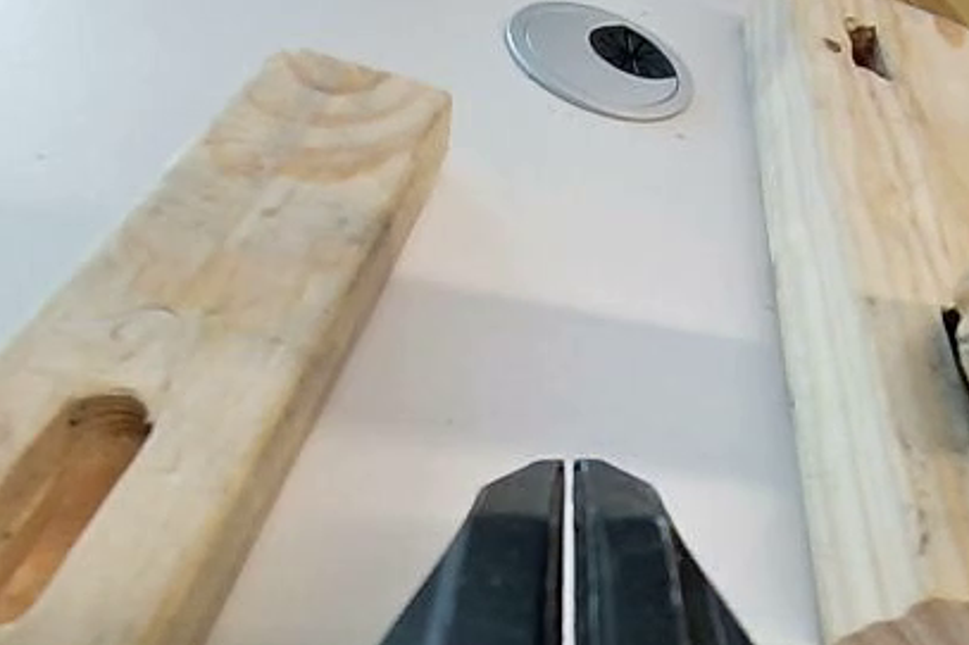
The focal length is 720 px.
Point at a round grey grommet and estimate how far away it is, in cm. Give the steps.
Position in the image: (584, 53)
Edges: (512, 17), (686, 104)
Apparent span = sqrt((686 - 512)**2 + (104 - 17)**2) = 195 px
True span ~ 5.9 cm
Depth = focal length * true span / apparent span = 720 * 5.9 / 195 = 21.8 cm
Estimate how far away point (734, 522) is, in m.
0.13
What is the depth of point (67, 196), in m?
0.13
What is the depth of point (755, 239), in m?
0.19
